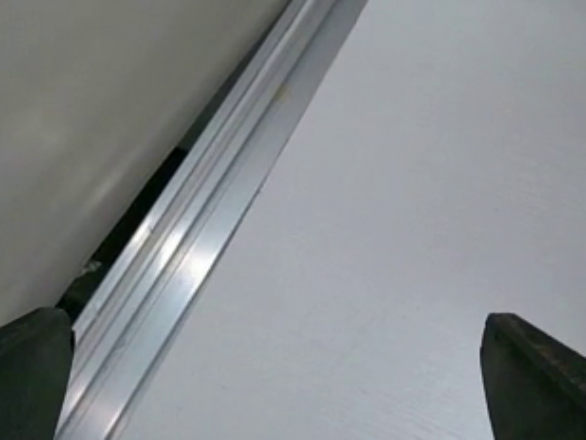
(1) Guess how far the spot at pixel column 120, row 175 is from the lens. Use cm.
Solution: About 53.0 cm.
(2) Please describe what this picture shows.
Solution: The picture shows two dark gripper fingers at the lower corners, in front of a plain pale grey surface edged by a silvery metal rail running diagonally, with a smooth greyish-beige surface beyond it.
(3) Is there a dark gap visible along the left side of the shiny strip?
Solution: Yes, there is.
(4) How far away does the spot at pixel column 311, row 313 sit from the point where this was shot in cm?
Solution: About 46.4 cm.
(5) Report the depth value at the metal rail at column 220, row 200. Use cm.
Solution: About 52.0 cm.
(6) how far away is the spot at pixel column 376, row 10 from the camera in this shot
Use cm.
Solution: About 57.4 cm.
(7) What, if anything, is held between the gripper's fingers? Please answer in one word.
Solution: Nothing
